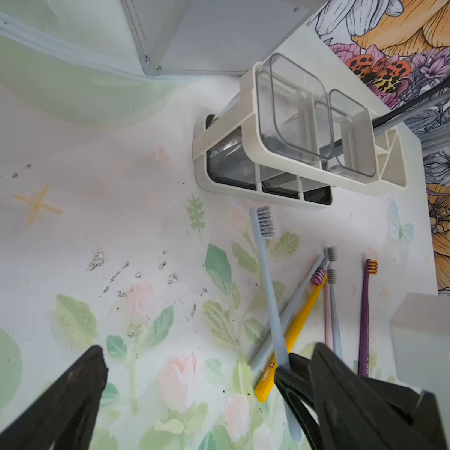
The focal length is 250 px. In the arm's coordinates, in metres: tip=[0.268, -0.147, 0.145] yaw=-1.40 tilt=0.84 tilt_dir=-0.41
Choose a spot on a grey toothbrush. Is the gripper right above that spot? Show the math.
Grey toothbrush: pixel (331, 249)
Spot straight below the gripper: (123, 312)
Gap right in the picture ≈ 0.292 m
Gap up in the picture ≈ 0.062 m
Picture right, in the arm's axes = (cos(yaw), sin(yaw)) = (cos(-1.40), sin(-1.40)) = (0.170, -0.985)
Picture up, in the arm's axes = (-sin(yaw), cos(yaw)) = (0.985, 0.170)
Move = gap right * picture right + gap up * picture up = 0.292 * (0.170, -0.985) + 0.062 * (0.985, 0.170) = (0.111, -0.277) m
New position = tip + move = (0.268, -0.147) + (0.111, -0.277) = (0.379, -0.424) m
Distance to move = sqrt(0.111^2 + (-0.277)^2) = 0.298 m
Lined up (within 0.02 m)? 0.298 >= 0.02, so no
